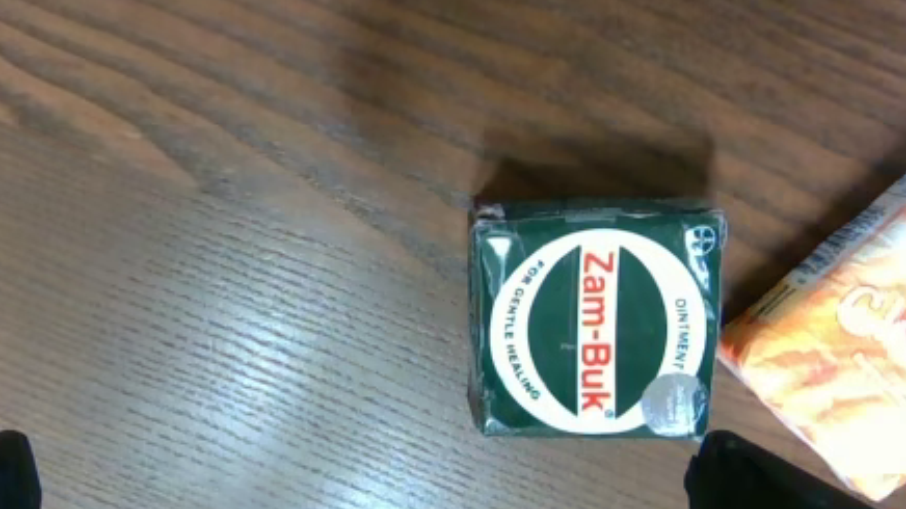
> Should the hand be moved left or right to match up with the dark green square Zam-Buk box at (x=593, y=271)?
Right.
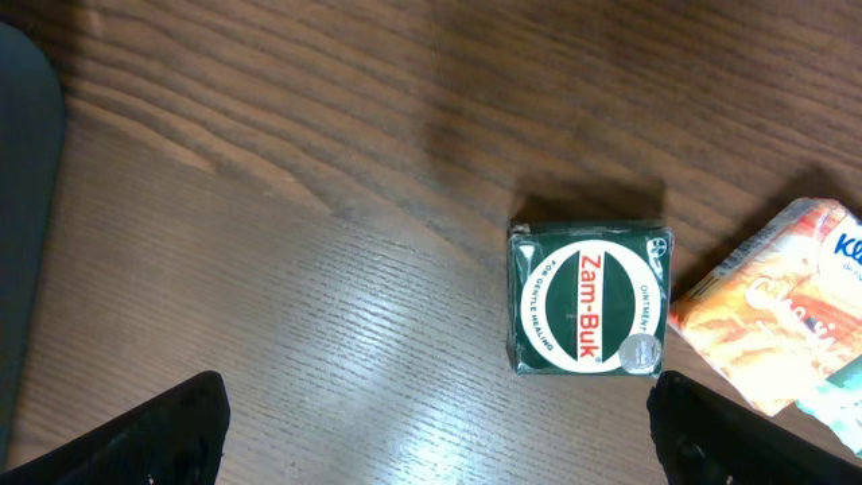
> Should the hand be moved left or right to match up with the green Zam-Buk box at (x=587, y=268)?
Right.
